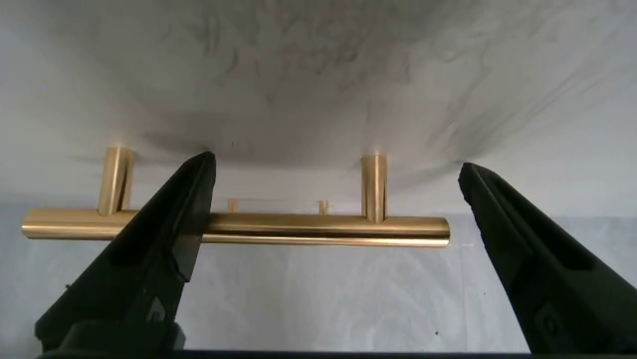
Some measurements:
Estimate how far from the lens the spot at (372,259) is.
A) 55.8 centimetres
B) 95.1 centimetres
A)
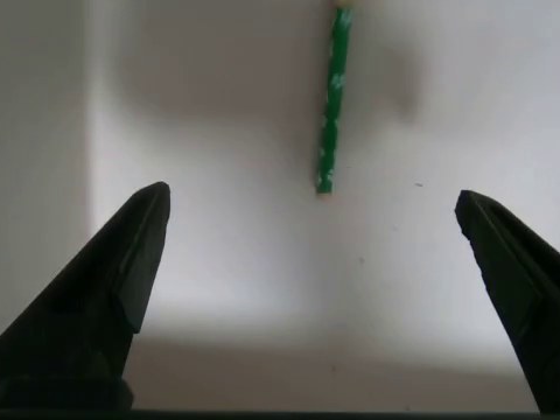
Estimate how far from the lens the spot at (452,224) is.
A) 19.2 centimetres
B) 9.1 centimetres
A)
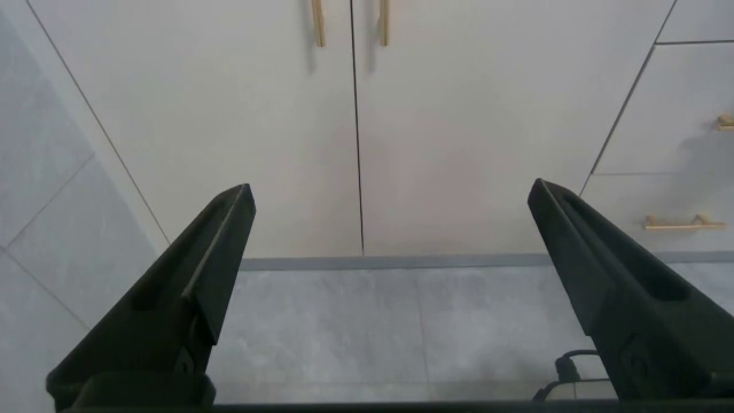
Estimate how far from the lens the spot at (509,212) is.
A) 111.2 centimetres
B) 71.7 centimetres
B)
